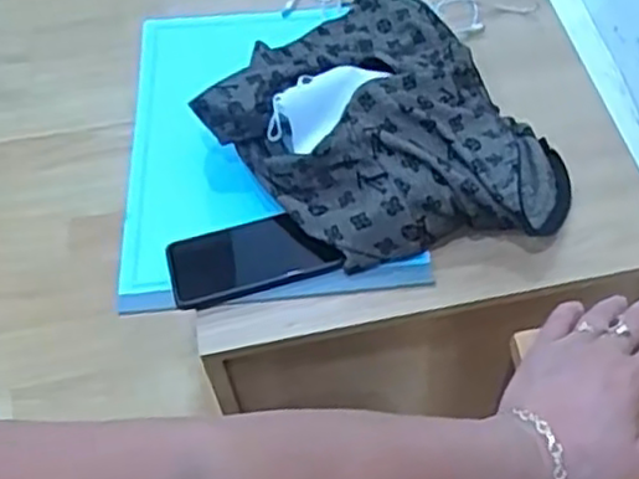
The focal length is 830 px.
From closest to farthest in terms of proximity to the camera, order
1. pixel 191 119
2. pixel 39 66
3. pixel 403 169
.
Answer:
1. pixel 403 169
2. pixel 191 119
3. pixel 39 66

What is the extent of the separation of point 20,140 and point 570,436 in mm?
1203

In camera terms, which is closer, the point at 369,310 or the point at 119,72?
the point at 369,310

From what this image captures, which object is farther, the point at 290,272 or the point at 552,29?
the point at 552,29

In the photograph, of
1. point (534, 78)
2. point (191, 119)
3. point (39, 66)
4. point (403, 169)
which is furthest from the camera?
point (39, 66)

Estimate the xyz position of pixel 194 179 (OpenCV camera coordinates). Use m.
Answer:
(-0.124, -0.061, 0.857)

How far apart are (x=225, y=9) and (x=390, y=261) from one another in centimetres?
44.7

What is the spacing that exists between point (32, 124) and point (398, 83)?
860 millimetres

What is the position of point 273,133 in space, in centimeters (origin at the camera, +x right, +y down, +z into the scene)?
(-4.3, -10.6, 83.5)

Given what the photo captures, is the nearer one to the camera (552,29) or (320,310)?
(320,310)

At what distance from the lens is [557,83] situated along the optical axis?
958 millimetres

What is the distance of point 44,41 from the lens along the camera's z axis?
1534 millimetres

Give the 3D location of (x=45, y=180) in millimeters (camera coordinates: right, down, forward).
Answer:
(-438, -96, 1401)

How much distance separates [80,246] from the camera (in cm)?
133.5

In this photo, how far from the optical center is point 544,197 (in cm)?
85.0

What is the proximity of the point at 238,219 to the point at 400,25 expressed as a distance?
1.030 ft

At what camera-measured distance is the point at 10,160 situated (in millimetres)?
1410

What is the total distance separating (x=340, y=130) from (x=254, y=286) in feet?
0.548

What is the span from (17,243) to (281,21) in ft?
1.924

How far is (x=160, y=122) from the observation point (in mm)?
854

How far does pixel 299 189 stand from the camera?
2.699 ft

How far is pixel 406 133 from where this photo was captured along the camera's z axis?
0.790 meters

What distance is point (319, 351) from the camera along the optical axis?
32.35 inches
